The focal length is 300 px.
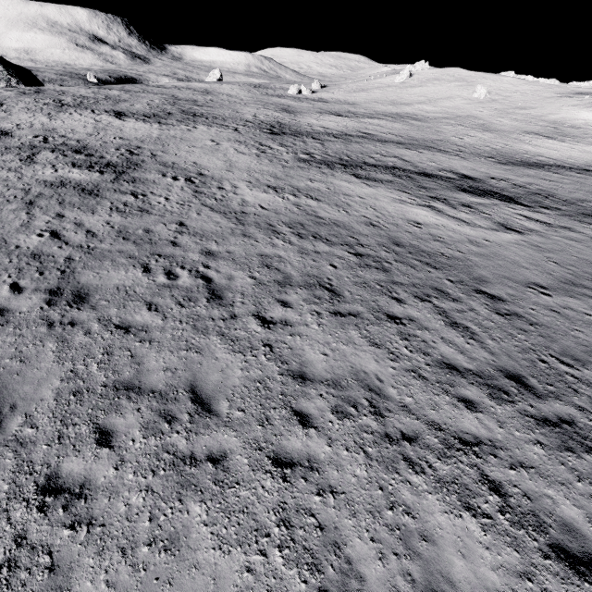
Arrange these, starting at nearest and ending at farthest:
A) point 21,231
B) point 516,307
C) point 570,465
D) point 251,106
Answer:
point 570,465, point 516,307, point 21,231, point 251,106

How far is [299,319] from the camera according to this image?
30.5ft

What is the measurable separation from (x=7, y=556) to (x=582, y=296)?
58.5 feet

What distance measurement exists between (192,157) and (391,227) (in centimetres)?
1711

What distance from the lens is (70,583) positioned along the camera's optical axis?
4301 millimetres

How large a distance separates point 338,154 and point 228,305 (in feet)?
82.8

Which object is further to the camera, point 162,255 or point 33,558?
point 162,255

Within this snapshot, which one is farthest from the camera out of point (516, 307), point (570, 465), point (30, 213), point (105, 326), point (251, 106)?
point (251, 106)

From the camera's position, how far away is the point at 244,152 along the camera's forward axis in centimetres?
2659

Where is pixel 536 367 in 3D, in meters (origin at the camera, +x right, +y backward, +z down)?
(6.91, -8.49, 2.06)

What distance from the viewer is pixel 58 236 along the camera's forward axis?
477 inches

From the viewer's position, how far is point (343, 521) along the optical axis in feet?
17.0

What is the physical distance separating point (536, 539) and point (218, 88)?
93.8 meters

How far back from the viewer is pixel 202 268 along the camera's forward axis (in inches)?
437

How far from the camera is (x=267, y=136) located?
110 ft

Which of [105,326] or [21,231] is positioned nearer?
[105,326]

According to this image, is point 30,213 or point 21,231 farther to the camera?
point 30,213

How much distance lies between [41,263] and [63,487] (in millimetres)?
8567

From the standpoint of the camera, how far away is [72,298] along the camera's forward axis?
362 inches

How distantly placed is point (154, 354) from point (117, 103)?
53259 mm

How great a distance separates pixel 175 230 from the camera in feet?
43.8

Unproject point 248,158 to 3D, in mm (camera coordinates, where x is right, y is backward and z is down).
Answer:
(-3998, -24844, -11529)

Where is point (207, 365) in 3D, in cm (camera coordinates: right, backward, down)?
(-226, -758, 179)
